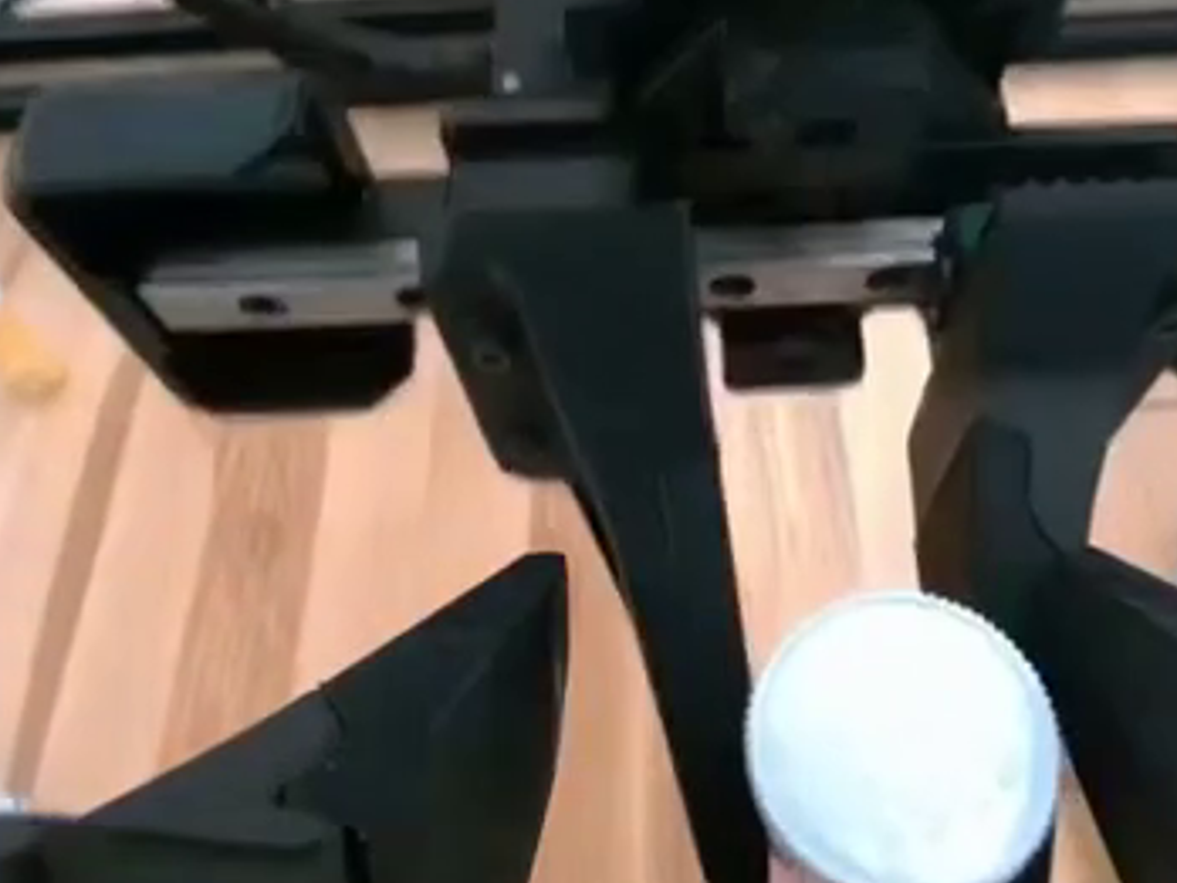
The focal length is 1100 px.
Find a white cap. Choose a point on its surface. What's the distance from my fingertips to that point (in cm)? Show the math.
Where the fingertips would meet: pixel (819, 598), depth ≈ 10.9 cm
White cap: pixel (897, 722), depth ≈ 9.4 cm
Ahead = object depth - fingertip depth = 9.4 - 10.9 = -1.5 cm
Right of the fingertips ≈ 0.5 cm
Down from the fingertips ≈ 0.8 cm
Distance = √(ahead² + right² + down²) = √((-1.5)² + 0.5² + 0.8²) = 1.8 cm
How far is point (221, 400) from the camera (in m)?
0.159
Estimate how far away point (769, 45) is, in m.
0.125
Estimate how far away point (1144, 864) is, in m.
0.086
